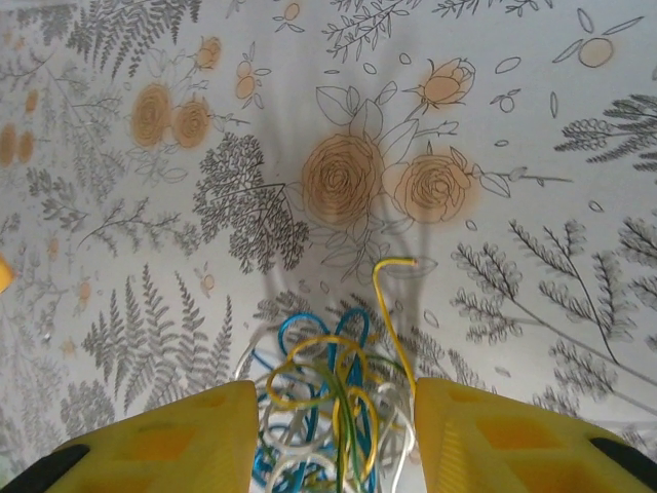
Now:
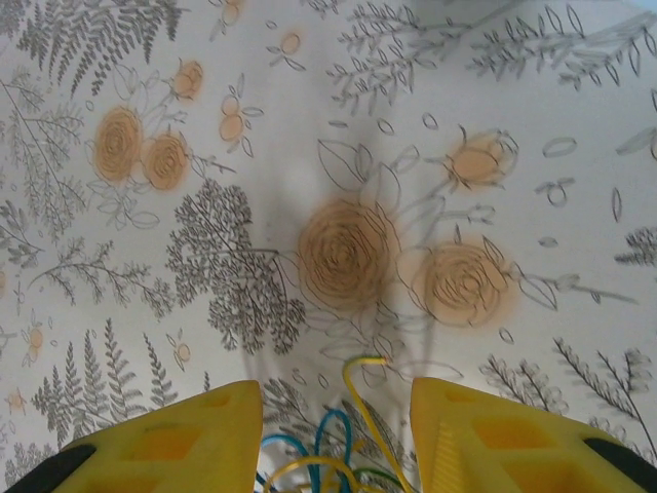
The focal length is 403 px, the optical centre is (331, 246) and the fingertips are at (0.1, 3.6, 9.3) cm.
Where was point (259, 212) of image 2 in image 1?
[269, 153]
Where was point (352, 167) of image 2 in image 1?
[344, 106]
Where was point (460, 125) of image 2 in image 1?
[429, 59]
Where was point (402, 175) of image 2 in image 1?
[384, 106]
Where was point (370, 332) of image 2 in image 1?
[362, 239]
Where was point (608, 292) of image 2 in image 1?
[550, 176]
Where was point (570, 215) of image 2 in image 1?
[517, 118]
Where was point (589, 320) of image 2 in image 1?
[536, 202]
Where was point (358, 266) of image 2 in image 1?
[351, 186]
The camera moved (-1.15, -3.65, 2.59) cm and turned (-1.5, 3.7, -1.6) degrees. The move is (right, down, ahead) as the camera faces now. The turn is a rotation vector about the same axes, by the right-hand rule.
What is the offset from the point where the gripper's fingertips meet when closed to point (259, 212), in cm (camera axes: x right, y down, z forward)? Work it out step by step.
In image 1: (269, 153)
Lens distortion: small
With the camera's turn undone = (269, 153) rotated by (1.5, -3.7, 1.6) degrees = (244, 139)
Disparity in y = 139 − 212 = -73 px
Pixels from centre = 139 − 246 = -107 px
Depth = (focal length × move down − pixels from centre × move ahead) / disparity = (403 × (-3.65) − (-107) × 2.59) / (-73) = (-1470.95 − (-277.13)) / (-73) = -1193.82 / (-73) = 16.4 cm
Right of the camera = (x − centre x) × depth / focal length = (259 − 331) × 16.4 / 403 = -2.9 cm
Down from the camera = (y − centre y) × depth / focal length = (212 − 246) × 16.4 / 403 = -1.4 cm
From the fingertips = (right, down, depth) − fingertips = (-2.9, -1.4, 16.4) − (0.1, 3.6, 9.3) = (-3.0, -5.0, 7.1) cm
Would the fingertips close on that exact spot? no
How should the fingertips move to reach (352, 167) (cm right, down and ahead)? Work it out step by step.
In image 1: (344, 106)
Lens distortion: small
With the camera's turn undone = (344, 106) rotated by (1.5, -3.7, 1.6) degrees = (322, 94)
Disparity in y = 94 − 167 = -73 px
Pixels from centre = 94 − 246 = -152 px
Depth = (focal length × move down − pixels from centre × move ahead) / disparity = (403 × (-3.65) − (-152) × 2.59) / (-73) = (-1470.95 − (-393.68)) / (-73) = -1077.27 / (-73) = 14.8 cm
Right of the camera = (x − centre x) × depth / focal length = (352 − 331) × 14.8 / 403 = 0.8 cm
Down from the camera = (y − centre y) × depth / focal length = (167 − 246) × 14.8 / 403 = -2.9 cm
From the fingertips = (right, down, depth) − fingertips = (0.8, -2.9, 14.8) − (0.1, 3.6, 9.3) = (0.7, -6.5, 5.5) cm
Would the fingertips close on that exact spot? no
